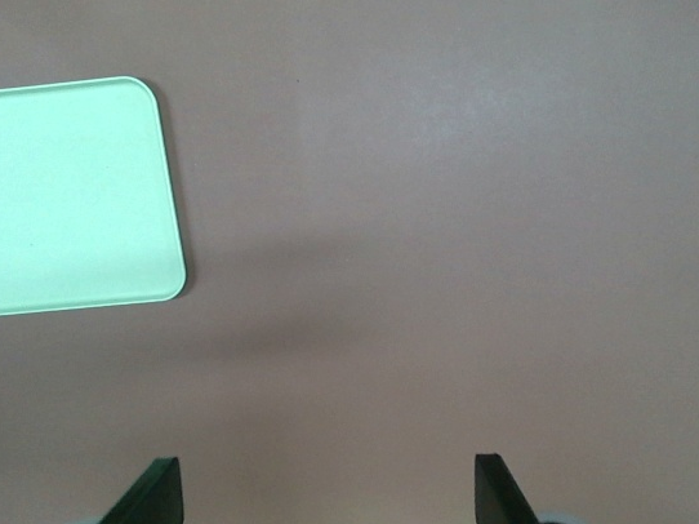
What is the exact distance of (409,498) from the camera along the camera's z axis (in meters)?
0.670

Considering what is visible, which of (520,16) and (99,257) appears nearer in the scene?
(520,16)

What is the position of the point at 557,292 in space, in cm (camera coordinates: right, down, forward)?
(25.8, 3.7, 60.8)

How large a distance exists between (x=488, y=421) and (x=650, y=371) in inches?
8.52

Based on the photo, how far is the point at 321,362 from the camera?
640 mm

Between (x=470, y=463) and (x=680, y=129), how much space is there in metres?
0.486

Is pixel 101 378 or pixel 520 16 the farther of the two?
pixel 101 378

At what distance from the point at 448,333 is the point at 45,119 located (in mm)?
547

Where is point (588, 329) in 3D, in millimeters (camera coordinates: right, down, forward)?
(301, 85, 615)

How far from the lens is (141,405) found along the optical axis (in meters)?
0.662

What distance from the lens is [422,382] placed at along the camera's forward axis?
0.638 meters

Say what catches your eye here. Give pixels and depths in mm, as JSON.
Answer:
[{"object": "tray", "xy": [50, 201], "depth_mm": 613}]

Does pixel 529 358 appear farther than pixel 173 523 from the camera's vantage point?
Yes

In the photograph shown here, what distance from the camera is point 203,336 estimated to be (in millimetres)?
640

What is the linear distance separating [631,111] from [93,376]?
741 millimetres

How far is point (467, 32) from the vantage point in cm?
56.1

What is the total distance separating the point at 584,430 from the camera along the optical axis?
0.640m

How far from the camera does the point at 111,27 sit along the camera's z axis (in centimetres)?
57.8
